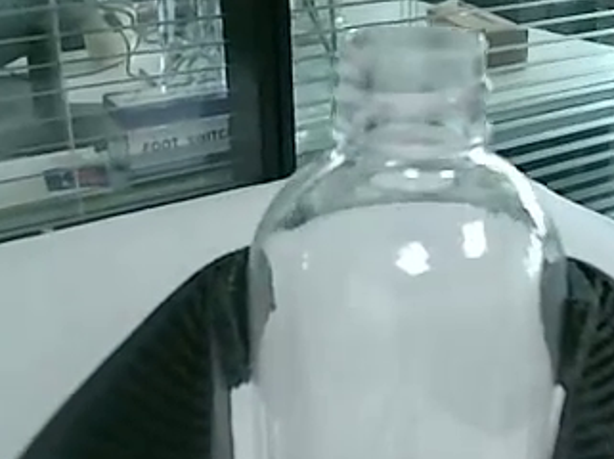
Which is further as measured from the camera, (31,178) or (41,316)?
(31,178)

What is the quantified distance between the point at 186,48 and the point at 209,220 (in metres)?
0.189

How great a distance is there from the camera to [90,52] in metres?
0.784

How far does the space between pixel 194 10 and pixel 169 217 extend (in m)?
0.209

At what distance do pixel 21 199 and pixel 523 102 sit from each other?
0.560m

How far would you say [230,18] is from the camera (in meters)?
0.811

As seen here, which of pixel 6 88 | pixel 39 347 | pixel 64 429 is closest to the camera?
pixel 64 429

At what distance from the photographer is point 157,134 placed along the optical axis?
0.832 metres

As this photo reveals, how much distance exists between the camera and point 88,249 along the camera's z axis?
0.677 metres

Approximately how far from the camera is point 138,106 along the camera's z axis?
81.3 cm

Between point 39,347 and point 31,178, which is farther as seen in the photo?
point 31,178

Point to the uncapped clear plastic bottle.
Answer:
(404, 324)

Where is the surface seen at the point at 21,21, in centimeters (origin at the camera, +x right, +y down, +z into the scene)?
(-24.2, -17.9, 76.2)

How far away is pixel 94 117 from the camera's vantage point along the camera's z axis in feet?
2.638

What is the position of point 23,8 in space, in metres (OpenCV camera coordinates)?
(-0.238, -0.188, 0.751)

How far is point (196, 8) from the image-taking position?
0.807 m

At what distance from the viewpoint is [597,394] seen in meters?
0.100

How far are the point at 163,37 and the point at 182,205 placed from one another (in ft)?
0.548
